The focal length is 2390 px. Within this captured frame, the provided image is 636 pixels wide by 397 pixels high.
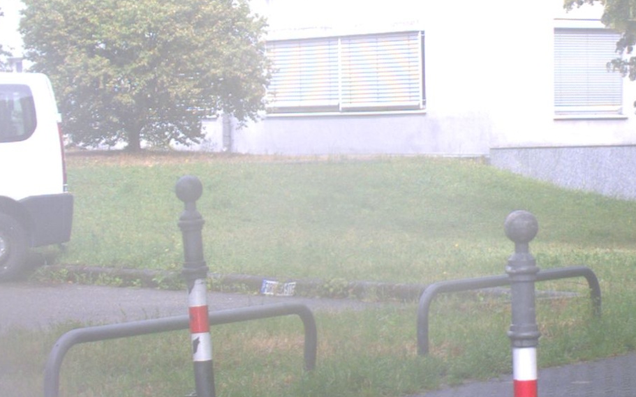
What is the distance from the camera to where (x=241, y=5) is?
37.4 m

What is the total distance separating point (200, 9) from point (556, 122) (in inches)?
232

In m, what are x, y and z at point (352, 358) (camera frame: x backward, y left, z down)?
(-12.61, -0.18, 0.84)

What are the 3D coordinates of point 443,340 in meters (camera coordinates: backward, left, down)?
(-12.54, -0.66, 0.74)

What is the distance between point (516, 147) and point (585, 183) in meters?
1.42

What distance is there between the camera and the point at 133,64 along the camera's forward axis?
36906 mm

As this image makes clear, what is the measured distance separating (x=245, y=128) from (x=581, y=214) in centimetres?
1314

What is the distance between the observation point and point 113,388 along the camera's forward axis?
37.0ft

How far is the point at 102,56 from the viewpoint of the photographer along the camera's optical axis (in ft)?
122

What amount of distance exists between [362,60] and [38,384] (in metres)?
29.0

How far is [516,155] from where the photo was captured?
37.2 meters

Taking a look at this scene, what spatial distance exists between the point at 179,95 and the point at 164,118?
3.46ft

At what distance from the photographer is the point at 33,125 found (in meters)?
22.3

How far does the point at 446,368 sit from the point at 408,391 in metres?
0.69

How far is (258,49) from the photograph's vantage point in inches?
1471

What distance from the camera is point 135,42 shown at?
36.9 meters

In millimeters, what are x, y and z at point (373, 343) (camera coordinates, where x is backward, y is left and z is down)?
(-13052, -304, 786)

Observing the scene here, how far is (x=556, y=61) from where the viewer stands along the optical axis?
3762 centimetres
